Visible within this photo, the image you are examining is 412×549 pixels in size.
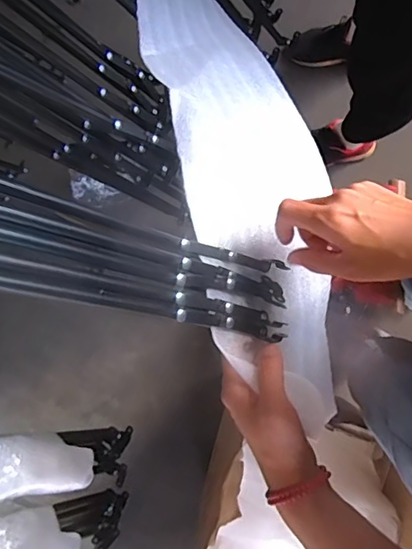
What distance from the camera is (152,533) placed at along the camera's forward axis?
124.2cm

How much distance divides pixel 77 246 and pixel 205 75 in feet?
1.448

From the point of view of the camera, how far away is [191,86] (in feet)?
1.383

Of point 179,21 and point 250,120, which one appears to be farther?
point 179,21

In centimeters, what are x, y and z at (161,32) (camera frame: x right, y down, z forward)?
(-4.2, -23.4, 47.4)

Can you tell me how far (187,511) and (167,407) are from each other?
237mm

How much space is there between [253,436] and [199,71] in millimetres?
312

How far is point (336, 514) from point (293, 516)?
30 millimetres

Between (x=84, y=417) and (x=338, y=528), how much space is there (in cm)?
97.9

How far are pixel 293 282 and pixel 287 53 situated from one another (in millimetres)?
1000

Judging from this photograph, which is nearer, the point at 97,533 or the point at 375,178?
the point at 97,533

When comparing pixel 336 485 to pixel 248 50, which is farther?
pixel 336 485

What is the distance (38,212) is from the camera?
0.791m

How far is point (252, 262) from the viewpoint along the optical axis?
0.410 metres

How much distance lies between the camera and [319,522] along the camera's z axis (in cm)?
35.9

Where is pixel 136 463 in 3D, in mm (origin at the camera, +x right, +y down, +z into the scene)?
(-152, 419, 1223)

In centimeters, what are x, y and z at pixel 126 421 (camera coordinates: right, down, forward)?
(-17.7, 33.1, 124.1)

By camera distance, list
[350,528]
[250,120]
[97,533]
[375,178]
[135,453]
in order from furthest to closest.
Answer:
1. [375,178]
2. [135,453]
3. [97,533]
4. [250,120]
5. [350,528]

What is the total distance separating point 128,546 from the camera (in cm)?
122.1

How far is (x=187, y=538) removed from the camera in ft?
4.156

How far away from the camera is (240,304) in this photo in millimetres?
401

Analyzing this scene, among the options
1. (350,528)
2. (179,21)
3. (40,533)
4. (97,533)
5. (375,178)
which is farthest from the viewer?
(375,178)

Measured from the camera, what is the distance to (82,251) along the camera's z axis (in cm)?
82.5
